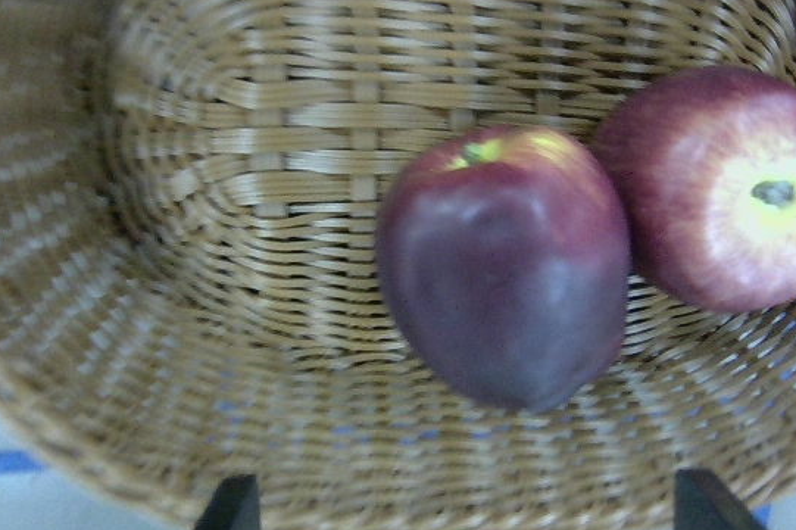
After mirroring the image left-to-right, would the dark maroon apple at (505, 256) sit to the left or right of the red apple at (740, 178)?
1: left
2: right
Answer: 2
Does moving the red apple at (740, 178) leftward, as the camera sees it, eat into the gap between it and the dark maroon apple at (505, 256)?
1: no
2: yes
Answer: 2
